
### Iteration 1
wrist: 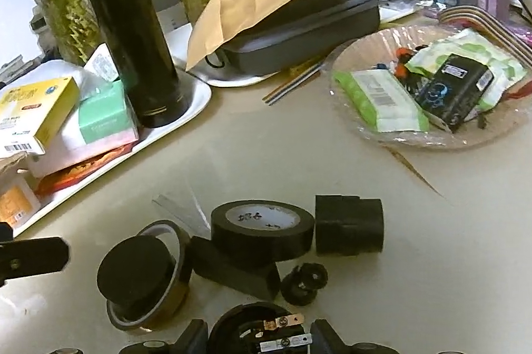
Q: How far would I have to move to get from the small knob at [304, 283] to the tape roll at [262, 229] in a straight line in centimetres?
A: 4.4

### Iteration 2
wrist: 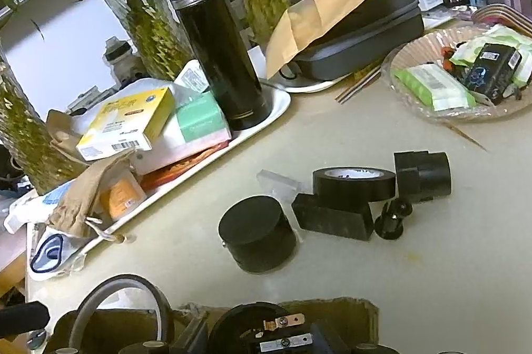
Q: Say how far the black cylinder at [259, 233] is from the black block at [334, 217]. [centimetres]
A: 6.4

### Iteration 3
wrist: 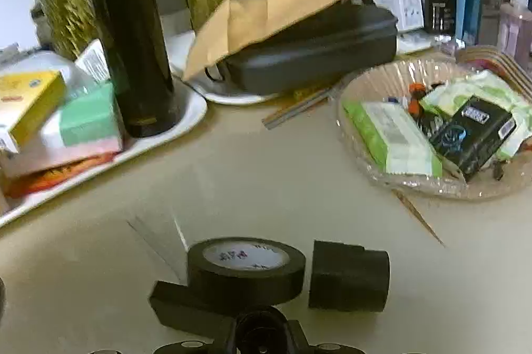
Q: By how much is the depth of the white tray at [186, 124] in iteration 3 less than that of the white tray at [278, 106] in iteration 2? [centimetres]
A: 13.3
